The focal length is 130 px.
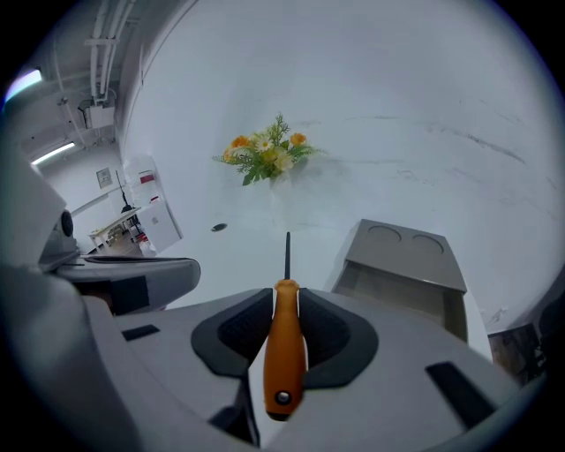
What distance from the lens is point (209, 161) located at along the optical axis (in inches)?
20.11

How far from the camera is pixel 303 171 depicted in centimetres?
36.4

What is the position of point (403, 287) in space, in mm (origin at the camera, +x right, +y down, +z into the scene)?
(217, 114, 184)

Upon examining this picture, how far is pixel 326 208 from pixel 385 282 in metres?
0.246

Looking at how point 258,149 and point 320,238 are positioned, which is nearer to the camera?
point 258,149

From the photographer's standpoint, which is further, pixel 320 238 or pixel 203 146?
pixel 203 146

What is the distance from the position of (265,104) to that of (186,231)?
1131 mm

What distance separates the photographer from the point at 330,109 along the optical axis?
0.833 feet

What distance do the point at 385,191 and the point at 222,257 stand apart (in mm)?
461

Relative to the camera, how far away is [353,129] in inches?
10.07

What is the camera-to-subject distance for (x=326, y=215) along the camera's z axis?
1.292 feet

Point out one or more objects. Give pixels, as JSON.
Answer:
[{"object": "thin dark shaft", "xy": [288, 257]}]

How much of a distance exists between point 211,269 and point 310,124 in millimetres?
446

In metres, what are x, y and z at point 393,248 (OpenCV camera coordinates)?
(0.214, 0.046, 0.221)

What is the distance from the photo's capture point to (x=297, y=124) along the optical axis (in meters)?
0.305

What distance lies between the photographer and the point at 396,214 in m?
0.294

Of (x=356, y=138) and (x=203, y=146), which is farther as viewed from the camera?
(x=203, y=146)

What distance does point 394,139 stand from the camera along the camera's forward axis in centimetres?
22.4
